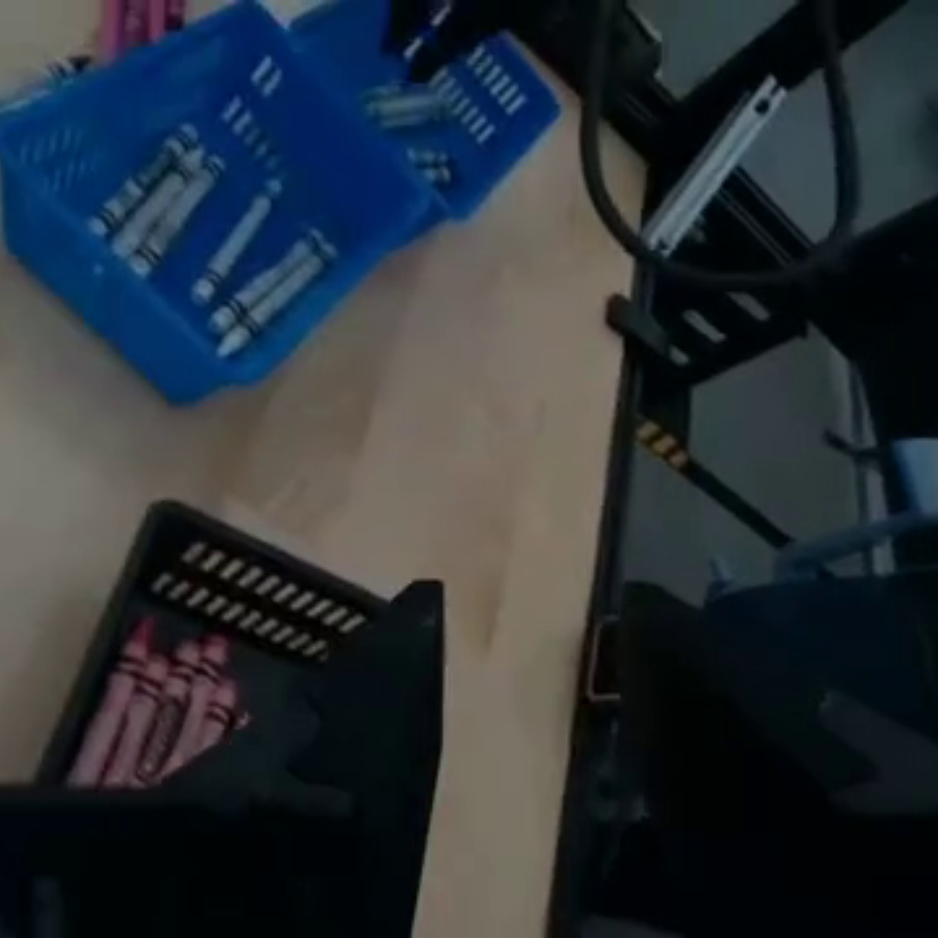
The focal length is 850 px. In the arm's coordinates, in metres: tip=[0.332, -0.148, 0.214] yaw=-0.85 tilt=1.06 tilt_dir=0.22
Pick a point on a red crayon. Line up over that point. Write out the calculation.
Red crayon: at (121, 704)
Spot straight below the gripper: (33, 814)
Gap right in the image ≈ 0.016 m
Gap up in the image ≈ 0.034 m
Image right, in the arm's axes = (cos(yaw), sin(yaw)) = (cos(-0.85), sin(-0.85)) = (0.660, -0.751)
Image up, in the arm's axes = (-sin(yaw), cos(yaw)) = (0.751, 0.660)
Move = gap right · image right + gap up · image up = 0.016 · (0.660, -0.751) + 0.034 · (0.751, 0.660) = (0.036, 0.010) m
Goal = tip + move = (0.332, -0.148) + (0.036, 0.010) = (0.368, -0.138) m
Length of the move = √(0.036² + 0.010²) = 0.037 m
Lined up before the move (within 0.02 m)? 0.037 ≥ 0.02, so no
